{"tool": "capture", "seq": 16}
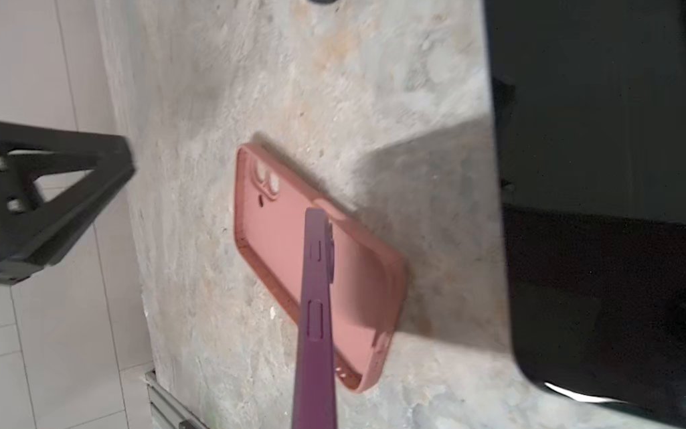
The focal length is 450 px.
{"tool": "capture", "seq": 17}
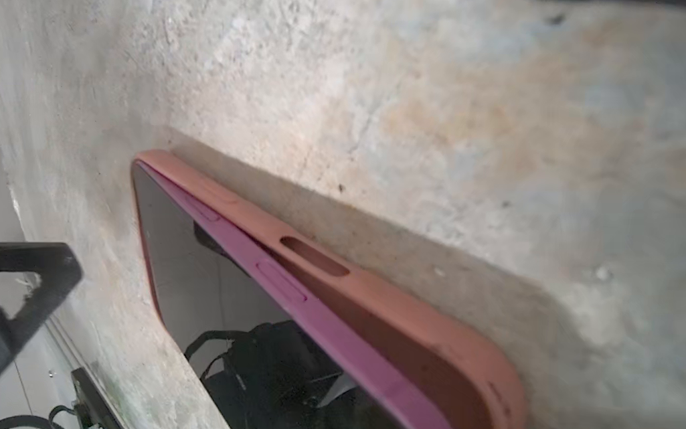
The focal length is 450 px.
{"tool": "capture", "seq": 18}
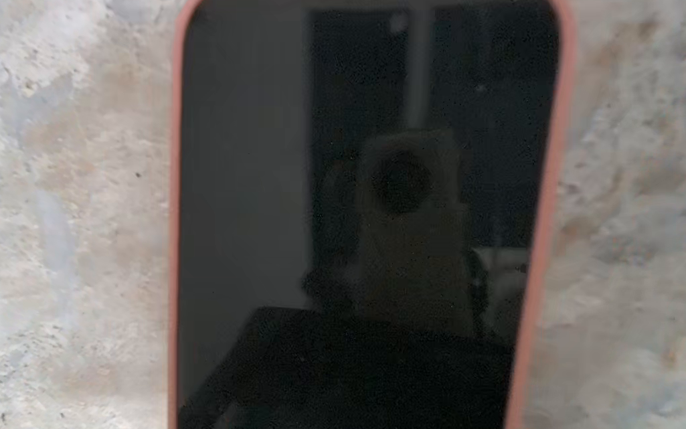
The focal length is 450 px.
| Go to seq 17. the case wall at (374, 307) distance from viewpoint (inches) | 3.8 |
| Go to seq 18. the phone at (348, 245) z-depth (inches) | 3.5 |
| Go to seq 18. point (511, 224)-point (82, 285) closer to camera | point (511, 224) |
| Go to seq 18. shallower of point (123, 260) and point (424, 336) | point (424, 336) |
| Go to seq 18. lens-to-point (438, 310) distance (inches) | 3.5 |
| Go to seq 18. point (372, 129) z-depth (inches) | 3.4 |
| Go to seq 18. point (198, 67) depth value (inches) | 3.6 |
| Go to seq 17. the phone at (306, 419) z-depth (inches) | 4.2 |
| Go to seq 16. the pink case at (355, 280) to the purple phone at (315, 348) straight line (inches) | 4.8 |
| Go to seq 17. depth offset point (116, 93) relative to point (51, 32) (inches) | -1.7 |
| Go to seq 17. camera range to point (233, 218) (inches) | 4.7 |
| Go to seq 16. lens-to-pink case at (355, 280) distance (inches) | 8.6 |
